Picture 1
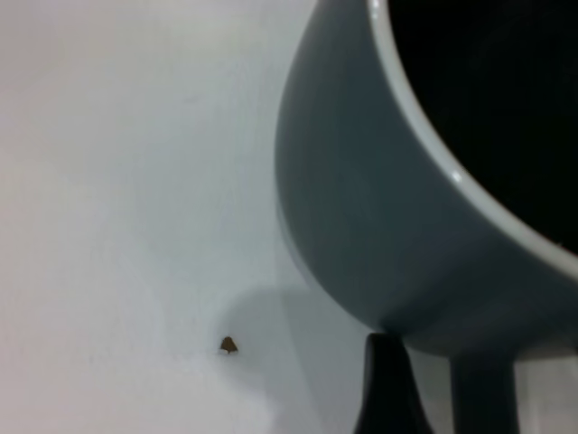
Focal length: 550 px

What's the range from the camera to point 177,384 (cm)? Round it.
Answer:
13
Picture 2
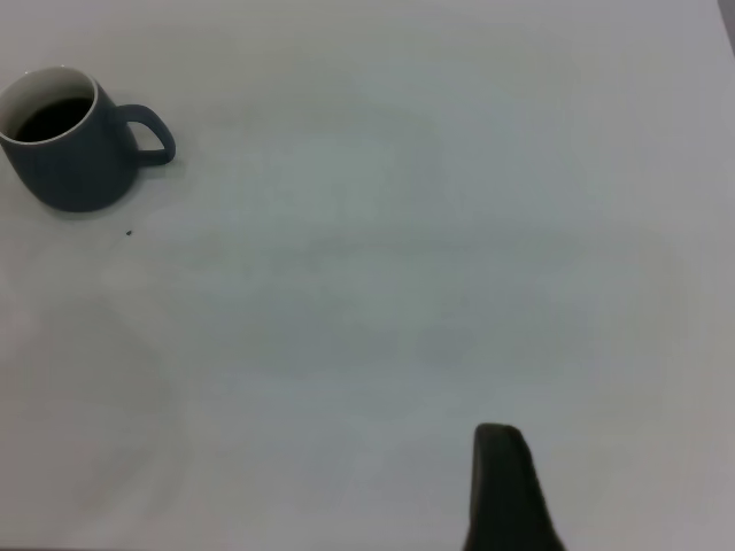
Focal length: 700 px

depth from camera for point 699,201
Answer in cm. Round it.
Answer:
51
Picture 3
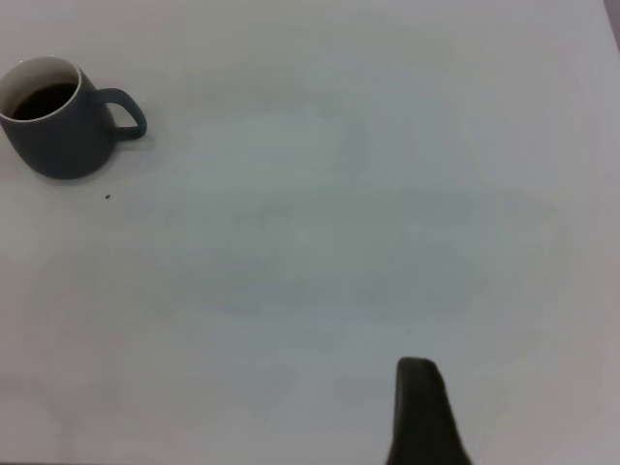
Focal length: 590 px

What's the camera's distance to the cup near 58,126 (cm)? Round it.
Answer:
46
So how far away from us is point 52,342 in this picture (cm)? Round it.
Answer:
45
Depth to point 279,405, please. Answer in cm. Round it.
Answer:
42
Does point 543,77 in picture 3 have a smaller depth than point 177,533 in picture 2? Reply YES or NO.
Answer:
NO
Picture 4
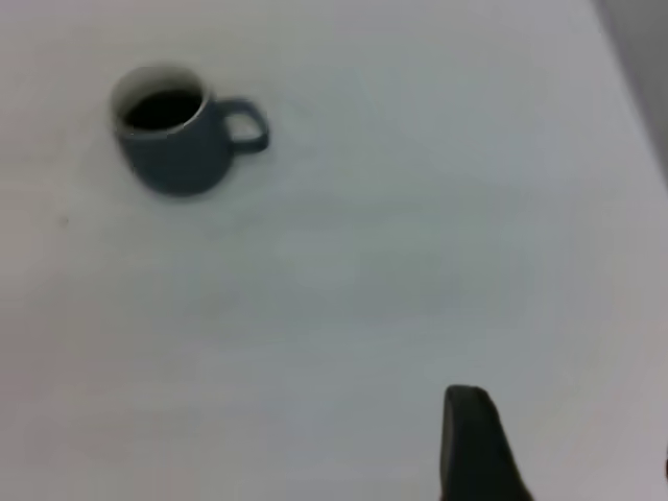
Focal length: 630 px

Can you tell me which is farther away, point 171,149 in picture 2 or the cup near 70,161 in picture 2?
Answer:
point 171,149 in picture 2
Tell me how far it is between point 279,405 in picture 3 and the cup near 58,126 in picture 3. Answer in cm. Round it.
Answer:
27
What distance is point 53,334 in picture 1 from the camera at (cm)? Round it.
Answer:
13
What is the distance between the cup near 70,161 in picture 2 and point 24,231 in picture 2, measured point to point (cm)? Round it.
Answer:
8
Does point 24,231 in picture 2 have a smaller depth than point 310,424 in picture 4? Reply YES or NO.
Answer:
NO
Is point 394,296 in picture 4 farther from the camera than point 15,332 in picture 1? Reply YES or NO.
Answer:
YES
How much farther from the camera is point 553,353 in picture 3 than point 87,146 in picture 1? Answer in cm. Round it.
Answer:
29
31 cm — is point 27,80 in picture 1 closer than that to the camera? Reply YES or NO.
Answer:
YES
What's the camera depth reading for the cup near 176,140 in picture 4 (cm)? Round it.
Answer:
45
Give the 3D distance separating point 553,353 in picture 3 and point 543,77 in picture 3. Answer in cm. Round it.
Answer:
27
